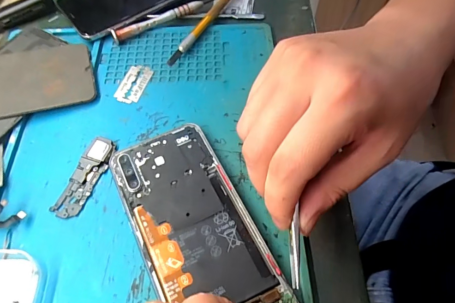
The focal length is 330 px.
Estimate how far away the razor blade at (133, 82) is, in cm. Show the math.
Opposite edges: (144, 66), (123, 102)
Physical span ≈ 3.6 cm
Apparent span = √((144 − 123)² + (102 − 66)²) = 42 px
Depth = focal length × physical span ÷ apparent span = 330 × 3.6 ÷ 42 = 28.3 cm
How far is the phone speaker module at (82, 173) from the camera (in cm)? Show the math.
Opposite edges: (108, 139), (60, 218)
Physical span ≈ 6.6 cm
Apparent span = √((108 − 60)² + (218 − 139)²) = 92 px
Depth = focal length × physical span ÷ apparent span = 330 × 6.6 ÷ 92 = 23.7 cm
